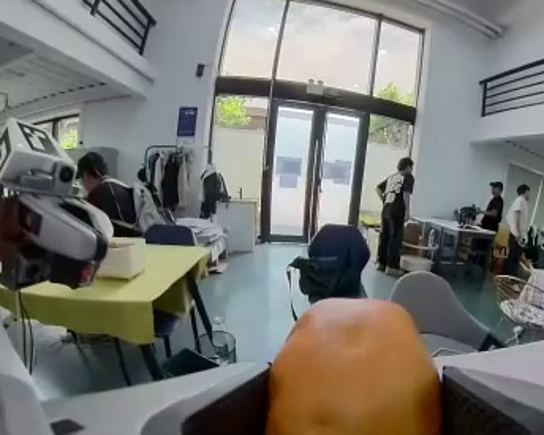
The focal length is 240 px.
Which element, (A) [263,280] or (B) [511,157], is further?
(B) [511,157]

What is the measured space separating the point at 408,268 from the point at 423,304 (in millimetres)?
2482

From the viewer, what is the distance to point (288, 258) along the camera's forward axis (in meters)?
3.552

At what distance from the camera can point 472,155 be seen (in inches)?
136.96

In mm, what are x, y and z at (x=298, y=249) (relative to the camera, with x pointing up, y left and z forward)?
(-521, -418, 3969)

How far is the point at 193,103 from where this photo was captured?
3.803 metres

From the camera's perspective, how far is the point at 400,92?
12.440 ft

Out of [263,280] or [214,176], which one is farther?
[214,176]

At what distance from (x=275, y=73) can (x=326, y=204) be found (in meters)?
2.414

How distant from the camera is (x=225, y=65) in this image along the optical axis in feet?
12.984

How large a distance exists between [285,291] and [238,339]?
2.912 ft

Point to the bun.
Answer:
(350, 408)

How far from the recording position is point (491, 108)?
3068 mm

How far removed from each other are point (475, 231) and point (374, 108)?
2.744 metres

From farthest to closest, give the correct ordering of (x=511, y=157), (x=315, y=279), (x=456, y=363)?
(x=511, y=157), (x=315, y=279), (x=456, y=363)

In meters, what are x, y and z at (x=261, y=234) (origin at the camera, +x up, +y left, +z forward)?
(-0.300, 0.183, 4.301)

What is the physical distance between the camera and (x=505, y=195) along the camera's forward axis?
347.8cm

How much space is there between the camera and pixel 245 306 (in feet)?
7.368
